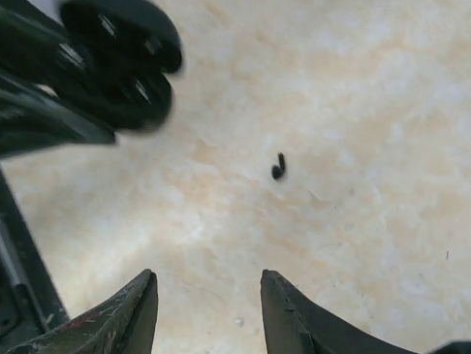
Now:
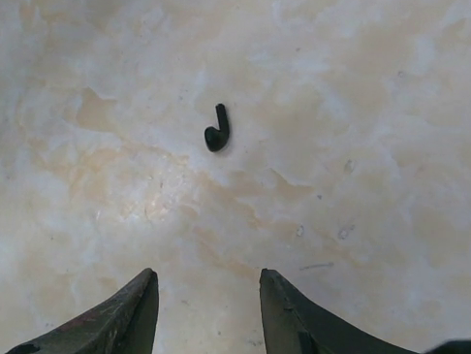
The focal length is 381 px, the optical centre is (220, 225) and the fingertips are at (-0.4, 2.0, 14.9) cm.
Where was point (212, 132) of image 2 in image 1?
[276, 168]
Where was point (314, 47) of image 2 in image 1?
[336, 125]
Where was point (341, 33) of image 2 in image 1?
[351, 119]
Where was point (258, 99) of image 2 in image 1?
[302, 152]
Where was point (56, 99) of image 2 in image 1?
[179, 144]
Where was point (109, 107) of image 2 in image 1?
[213, 150]
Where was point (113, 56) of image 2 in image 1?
[217, 122]
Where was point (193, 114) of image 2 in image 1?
[264, 158]
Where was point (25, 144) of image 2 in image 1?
[158, 169]
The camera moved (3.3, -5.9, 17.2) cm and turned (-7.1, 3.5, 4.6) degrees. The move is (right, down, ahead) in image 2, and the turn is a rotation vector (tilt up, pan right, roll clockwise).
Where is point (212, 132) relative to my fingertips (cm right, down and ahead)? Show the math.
Same point in image 1: (276, 168)
Lens distortion: small
With the camera's turn undone = (276, 168) rotated by (7.1, -3.5, -4.6) degrees = (247, 116)
Parallax in x = 247 - 212 = 35 px
Pixels from centre = 247 - 220 = 27 px
Depth = (focal length * move right - pixels from centre * move ahead) / parallax = (381 * 3.3 - 27 * 17.2) / 35 = (1257.3 - 464.4) / 35 = 792.9 / 35 = 22.7 cm
Right of the camera = (x - centre x) * depth / focal length = (212 - 220) * 22.7 / 381 = -0.5 cm
Down from the camera = (y - centre y) * depth / focal length = (132 - 225) * 22.7 / 381 = -5.5 cm
Offset = (right, down, depth) - fingertips = (-0.5, -5.5, 22.7) - (-0.4, 2.0, 14.9) = (-0.1, -7.5, 7.8) cm
Between the fingers? no
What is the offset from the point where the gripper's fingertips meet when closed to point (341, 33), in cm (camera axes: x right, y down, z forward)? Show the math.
Same point in image 1: (351, 119)
Lens distortion: small
With the camera's turn undone = (351, 119) rotated by (7.1, -3.5, -4.6) degrees = (320, 59)
Parallax in y = 59 - 33 = 26 px
Pixels from centre = 59 - 225 = -166 px
Depth = (focal length * move down - pixels from centre * move ahead) / parallax = (381 * (-5.9) - (-166) * 17.2) / 26 = (-2247.9 - (-2855.2)) / 26 = 607.3 / 26 = 23.4 cm
Right of the camera ~ 7.5 cm
Down from the camera ~ -11.9 cm
Offset = (right, down, depth) - fingertips = (7.5, -11.9, 23.4) - (-0.4, 2.0, 14.9) = (7.9, -13.9, 8.5) cm
Between the fingers? no
